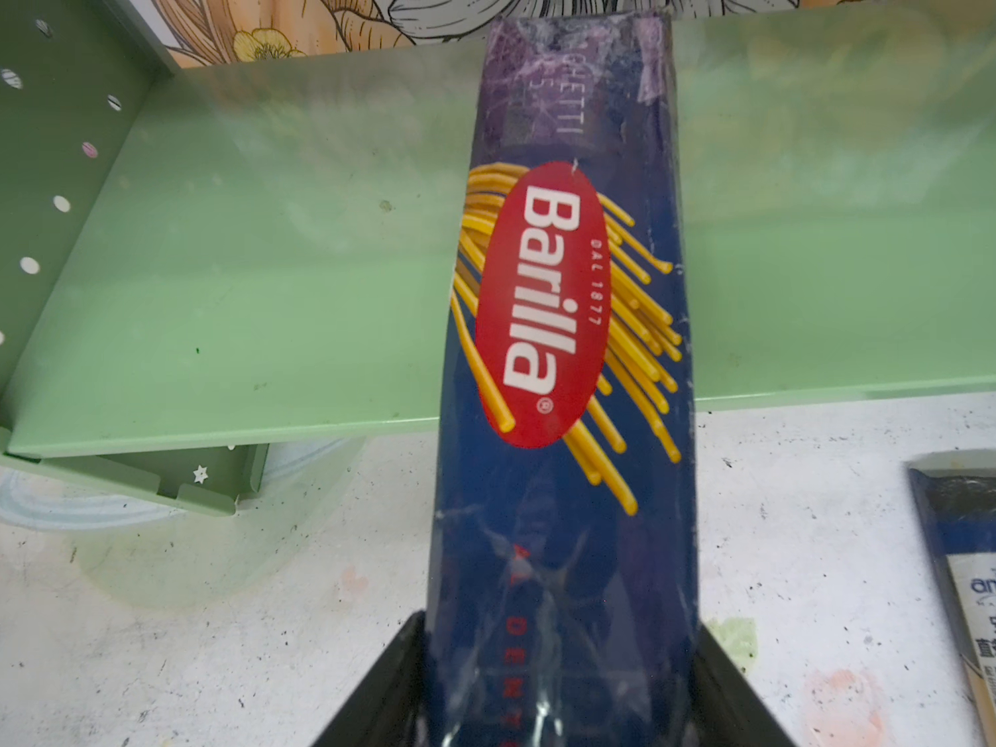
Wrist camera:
the Barilla packet located at 549,409 forward offset from the fingertips along the tool axis - 0.5 inches
Wrist camera up/down from the gripper's centerline toward the Barilla packet located at 549,409 - Up
